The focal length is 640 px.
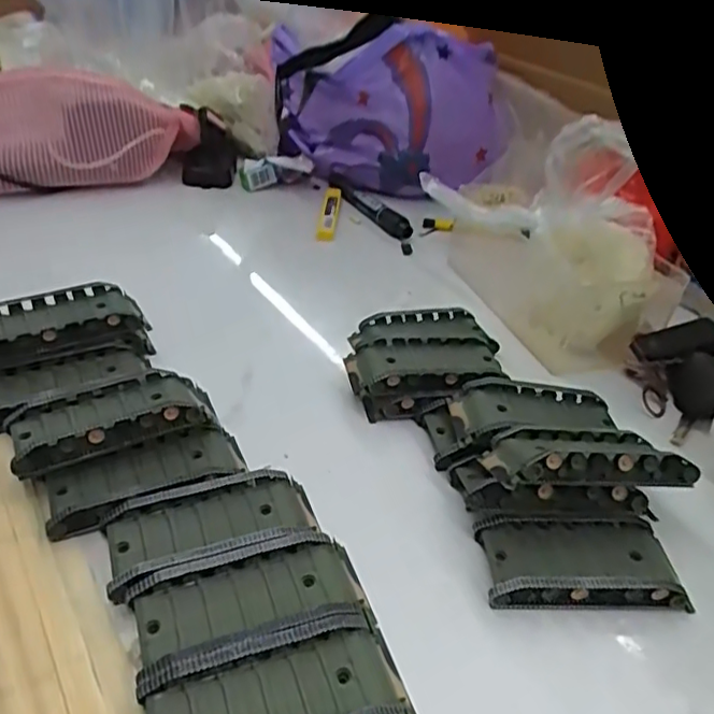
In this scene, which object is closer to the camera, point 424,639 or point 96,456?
point 424,639

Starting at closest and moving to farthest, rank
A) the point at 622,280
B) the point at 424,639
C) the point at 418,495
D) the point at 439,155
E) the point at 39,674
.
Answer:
the point at 39,674, the point at 424,639, the point at 418,495, the point at 622,280, the point at 439,155

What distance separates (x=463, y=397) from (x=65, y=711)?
9.69 inches

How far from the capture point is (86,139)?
2.159ft

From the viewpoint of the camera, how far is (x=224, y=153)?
2.296ft

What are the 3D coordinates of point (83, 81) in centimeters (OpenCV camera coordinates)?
(-25.6, -25.8, 60.1)

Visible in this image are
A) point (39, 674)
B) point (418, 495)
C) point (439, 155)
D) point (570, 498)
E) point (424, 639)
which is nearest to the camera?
point (39, 674)

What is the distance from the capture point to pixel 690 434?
16.07 inches

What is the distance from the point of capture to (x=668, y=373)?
0.444 meters

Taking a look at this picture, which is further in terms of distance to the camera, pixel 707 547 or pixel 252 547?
pixel 707 547

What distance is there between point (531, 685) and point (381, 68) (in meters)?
0.552

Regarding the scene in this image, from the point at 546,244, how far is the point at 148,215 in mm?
440

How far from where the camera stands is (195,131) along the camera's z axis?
2.238 feet

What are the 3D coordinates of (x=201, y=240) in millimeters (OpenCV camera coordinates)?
(-179, -135, 740)

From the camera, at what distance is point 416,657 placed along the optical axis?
0.895ft

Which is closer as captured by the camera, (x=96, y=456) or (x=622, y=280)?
(x=96, y=456)

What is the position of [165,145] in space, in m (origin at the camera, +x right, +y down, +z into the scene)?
(-0.198, -0.218, 0.662)

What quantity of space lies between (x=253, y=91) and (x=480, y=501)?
0.557 metres

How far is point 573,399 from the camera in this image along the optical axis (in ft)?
1.273

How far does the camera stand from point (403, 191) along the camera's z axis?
2.244 feet

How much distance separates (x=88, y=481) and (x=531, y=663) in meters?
0.222

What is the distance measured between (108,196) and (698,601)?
1.965ft

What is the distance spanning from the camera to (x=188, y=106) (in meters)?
0.670
